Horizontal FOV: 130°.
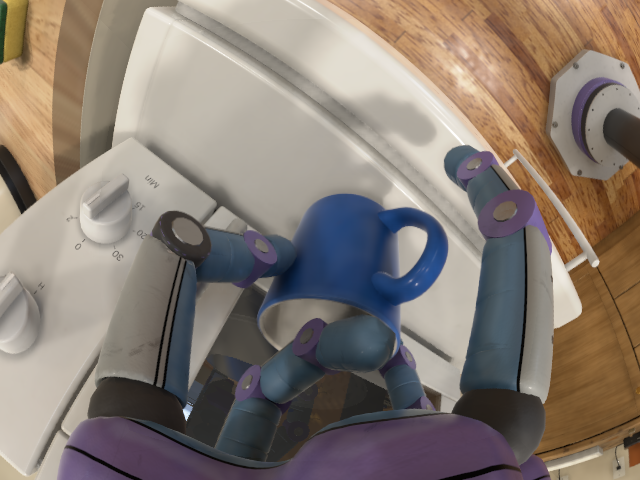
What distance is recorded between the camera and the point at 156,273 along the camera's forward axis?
68 mm

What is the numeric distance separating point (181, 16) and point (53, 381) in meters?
0.273

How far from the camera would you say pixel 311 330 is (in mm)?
117

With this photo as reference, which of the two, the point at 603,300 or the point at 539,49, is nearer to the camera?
the point at 539,49

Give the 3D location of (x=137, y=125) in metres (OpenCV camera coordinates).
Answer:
(-0.178, -0.112, 0.219)

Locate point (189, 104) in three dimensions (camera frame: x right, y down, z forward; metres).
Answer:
(-0.107, -0.111, 0.196)

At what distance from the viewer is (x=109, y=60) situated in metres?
0.185

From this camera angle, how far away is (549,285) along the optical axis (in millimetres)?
55

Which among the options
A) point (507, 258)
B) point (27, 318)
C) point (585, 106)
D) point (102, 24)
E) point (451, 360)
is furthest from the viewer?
point (585, 106)

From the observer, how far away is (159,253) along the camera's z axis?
74 millimetres

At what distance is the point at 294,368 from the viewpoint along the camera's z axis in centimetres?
11.1

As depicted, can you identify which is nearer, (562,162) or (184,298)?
(184,298)

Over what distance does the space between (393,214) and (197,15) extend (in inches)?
8.52

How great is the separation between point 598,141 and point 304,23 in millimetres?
1097

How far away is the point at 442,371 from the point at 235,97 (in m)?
0.348

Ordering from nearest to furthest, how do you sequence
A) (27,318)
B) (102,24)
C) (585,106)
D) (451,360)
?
1. (27,318)
2. (102,24)
3. (451,360)
4. (585,106)

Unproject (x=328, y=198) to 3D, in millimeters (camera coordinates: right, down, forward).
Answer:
(6, -29, 192)

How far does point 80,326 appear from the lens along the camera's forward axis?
11.7 cm

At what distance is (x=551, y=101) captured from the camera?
26.63 inches

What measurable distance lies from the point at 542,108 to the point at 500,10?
1.256 feet

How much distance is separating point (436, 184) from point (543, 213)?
1.184 meters

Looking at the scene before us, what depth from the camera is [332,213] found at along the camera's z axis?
0.174 m
